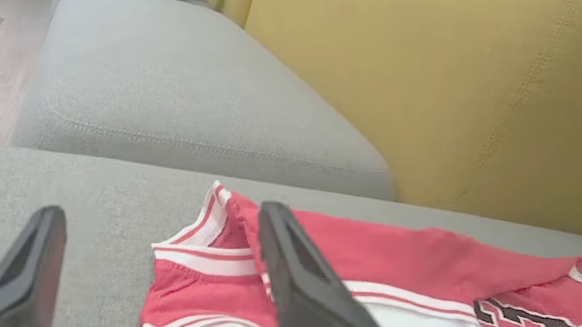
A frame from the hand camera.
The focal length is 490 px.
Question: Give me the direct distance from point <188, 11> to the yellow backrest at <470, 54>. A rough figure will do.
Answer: approx. 86 centimetres

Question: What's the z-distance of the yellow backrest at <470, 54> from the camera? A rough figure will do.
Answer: approx. 78 centimetres

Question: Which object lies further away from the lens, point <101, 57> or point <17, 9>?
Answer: point <17, 9>

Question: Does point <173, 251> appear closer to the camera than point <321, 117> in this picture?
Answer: yes

